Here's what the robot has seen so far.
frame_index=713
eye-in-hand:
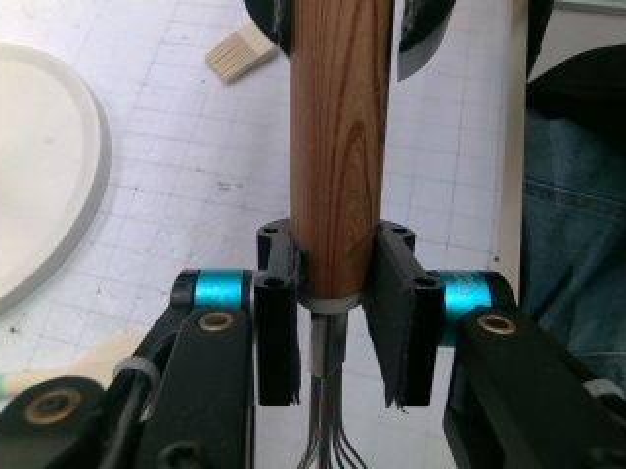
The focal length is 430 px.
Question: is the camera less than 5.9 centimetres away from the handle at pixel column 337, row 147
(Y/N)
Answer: N.

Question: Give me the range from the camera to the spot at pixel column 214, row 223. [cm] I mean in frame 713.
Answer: 25.0

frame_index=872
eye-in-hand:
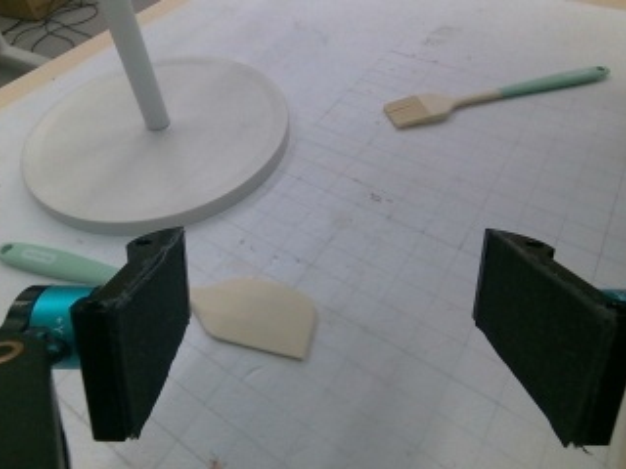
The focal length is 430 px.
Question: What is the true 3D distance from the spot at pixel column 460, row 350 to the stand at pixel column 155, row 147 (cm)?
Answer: 24.9

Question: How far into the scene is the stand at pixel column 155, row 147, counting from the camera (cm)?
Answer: 31.4

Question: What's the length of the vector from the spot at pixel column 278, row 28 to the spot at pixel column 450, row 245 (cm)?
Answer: 31.5

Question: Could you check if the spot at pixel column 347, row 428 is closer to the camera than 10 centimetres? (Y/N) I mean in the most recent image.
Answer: N.

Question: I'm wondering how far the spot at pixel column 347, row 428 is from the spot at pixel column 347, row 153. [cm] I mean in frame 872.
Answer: 19.5

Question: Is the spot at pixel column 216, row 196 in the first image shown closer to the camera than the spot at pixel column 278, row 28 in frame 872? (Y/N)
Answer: Y.

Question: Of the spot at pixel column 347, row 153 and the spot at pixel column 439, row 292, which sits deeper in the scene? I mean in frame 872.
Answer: spot at pixel column 347, row 153

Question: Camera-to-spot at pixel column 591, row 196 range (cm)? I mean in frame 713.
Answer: 31.7

